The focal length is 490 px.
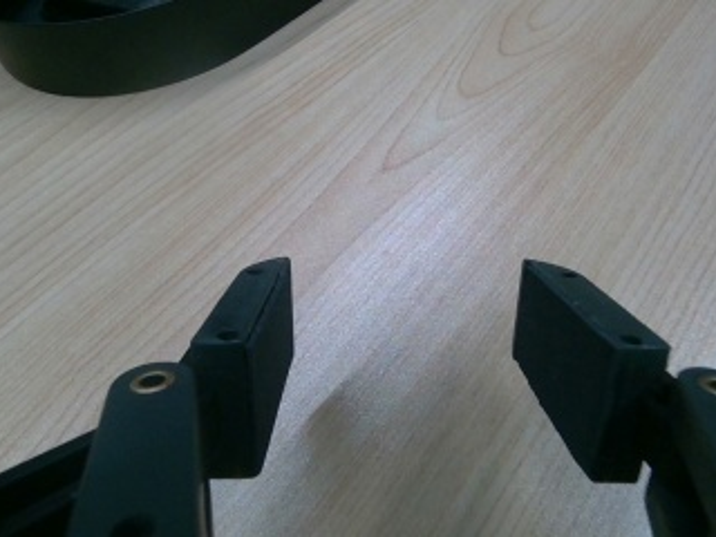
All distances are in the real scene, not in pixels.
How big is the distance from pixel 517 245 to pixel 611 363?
0.074 metres

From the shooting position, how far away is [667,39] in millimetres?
184

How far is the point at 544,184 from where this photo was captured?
0.491ft

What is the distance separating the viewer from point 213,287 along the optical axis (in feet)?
0.460

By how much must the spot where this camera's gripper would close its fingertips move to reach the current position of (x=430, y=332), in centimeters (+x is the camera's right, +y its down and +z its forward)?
(0.9, 0.9, 1.2)

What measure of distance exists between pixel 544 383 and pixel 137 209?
0.446 ft

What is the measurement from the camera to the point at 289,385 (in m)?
0.121

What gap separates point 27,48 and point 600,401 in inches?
8.82

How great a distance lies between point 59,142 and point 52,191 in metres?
0.027

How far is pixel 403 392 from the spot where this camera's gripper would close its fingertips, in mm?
23

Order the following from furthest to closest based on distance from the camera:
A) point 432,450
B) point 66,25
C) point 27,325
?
point 66,25, point 27,325, point 432,450

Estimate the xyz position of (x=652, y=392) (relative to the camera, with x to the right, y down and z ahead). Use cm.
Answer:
(4.2, 1.8, 6.9)

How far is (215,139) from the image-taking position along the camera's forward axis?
177mm

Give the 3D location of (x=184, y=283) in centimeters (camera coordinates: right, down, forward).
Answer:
(-5.1, 0.4, 14.2)

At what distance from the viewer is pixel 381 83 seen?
186 millimetres

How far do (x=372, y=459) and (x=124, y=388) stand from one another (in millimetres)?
63

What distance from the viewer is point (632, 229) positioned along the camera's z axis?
13.7cm

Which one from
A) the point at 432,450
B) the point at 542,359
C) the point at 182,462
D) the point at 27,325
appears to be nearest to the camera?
the point at 182,462

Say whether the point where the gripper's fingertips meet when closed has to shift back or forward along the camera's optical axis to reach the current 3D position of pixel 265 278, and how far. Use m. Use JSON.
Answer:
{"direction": "back", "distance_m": 0.024}

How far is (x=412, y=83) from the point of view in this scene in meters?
0.184

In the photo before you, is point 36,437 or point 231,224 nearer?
point 36,437

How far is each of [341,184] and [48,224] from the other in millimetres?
99

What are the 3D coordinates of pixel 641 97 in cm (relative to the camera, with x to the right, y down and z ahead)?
(9.8, -5.9, 16.7)

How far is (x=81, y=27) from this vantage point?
0.175 meters

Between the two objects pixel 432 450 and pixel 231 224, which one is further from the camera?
pixel 231 224

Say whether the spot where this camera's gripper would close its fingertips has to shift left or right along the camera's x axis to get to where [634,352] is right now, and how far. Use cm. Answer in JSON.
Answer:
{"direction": "right", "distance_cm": 2.9}
